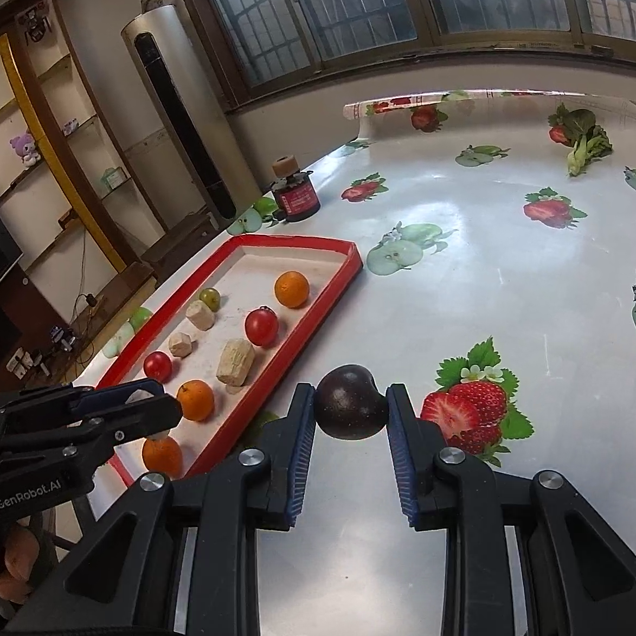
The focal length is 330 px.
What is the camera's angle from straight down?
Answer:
49 degrees
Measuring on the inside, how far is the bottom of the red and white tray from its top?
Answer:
2.7cm
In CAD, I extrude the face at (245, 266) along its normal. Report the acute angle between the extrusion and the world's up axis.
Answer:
3 degrees
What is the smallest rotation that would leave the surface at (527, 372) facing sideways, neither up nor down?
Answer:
90 degrees
